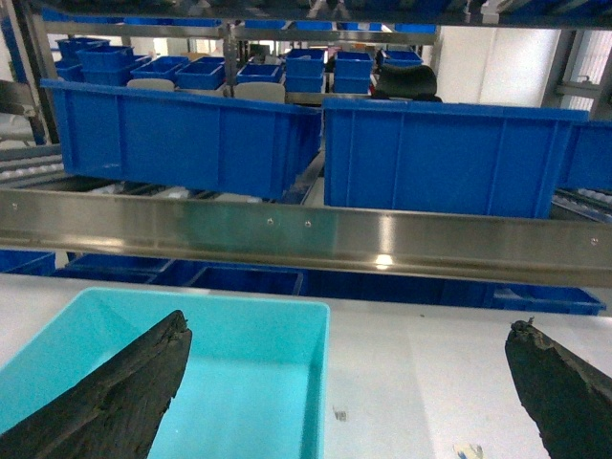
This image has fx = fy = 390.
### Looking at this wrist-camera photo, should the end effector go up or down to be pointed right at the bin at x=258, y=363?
down

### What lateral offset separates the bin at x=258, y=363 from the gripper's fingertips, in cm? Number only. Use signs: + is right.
-8.4

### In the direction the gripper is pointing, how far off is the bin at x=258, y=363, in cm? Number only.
27.4

